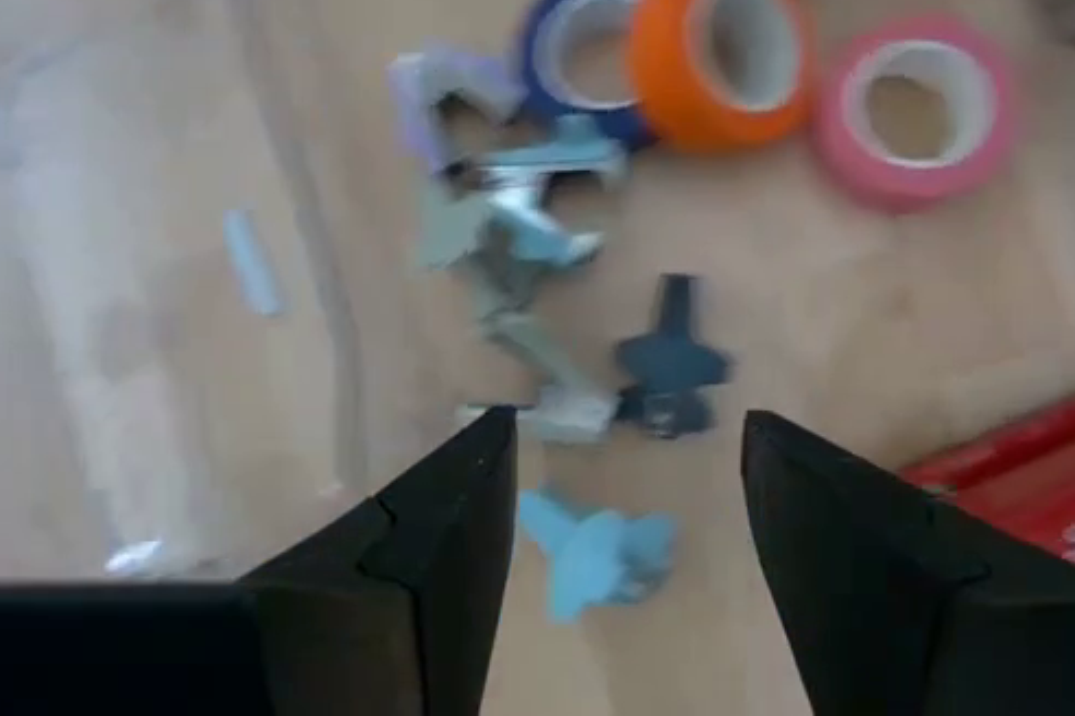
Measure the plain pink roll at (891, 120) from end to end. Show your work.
Physical size: about 6.5 cm
Opposite edges: (817, 147), (1013, 78)
Size in the image = sqrt((1013 - 817)^2 + (147 - 78)^2) = 208 px
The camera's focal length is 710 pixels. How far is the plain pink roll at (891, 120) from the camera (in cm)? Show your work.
Depth = focal length * physical size / size in the image = 710 * 6.5 / 208 = 22.2 cm
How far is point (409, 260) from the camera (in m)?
0.269
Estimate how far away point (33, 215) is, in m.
0.290
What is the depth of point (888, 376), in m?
0.245
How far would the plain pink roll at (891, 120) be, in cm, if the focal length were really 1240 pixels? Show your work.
Depth = focal length * physical size / size in the image = 1240 * 6.5 / 208 = 38.8 cm
